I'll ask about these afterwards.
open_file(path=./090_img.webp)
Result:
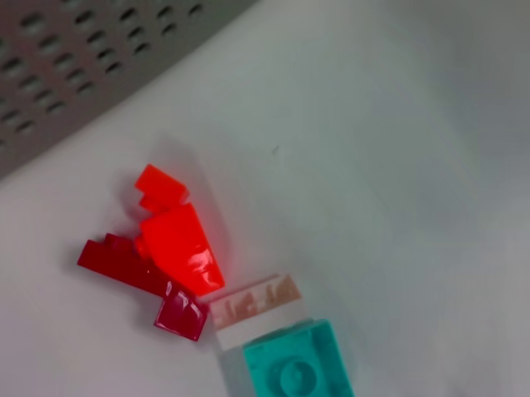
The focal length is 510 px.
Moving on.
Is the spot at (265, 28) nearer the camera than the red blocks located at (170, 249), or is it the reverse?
red blocks located at (170, 249)
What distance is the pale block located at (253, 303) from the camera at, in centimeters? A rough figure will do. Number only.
18
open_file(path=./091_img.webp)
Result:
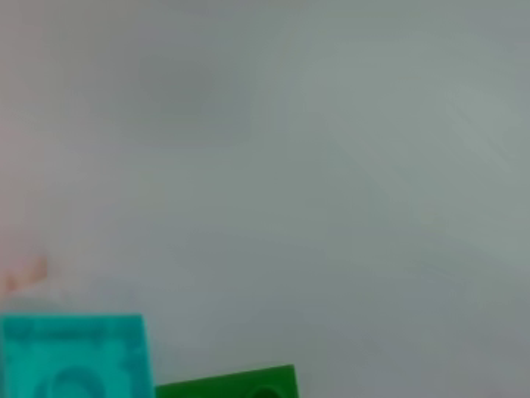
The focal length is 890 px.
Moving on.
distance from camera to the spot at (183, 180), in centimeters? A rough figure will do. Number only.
21
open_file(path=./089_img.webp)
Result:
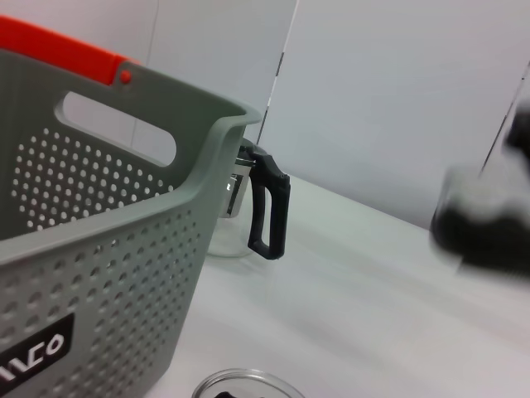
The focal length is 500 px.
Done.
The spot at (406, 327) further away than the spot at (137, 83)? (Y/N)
Y
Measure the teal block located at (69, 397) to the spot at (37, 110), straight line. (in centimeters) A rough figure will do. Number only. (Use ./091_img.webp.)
7
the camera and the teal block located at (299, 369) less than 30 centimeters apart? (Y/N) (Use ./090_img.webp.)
Y
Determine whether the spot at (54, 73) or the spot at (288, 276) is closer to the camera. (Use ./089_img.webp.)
spot at (54, 73)
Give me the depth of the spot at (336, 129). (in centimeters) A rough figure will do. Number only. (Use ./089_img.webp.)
90
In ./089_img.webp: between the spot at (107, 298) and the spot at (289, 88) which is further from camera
spot at (289, 88)
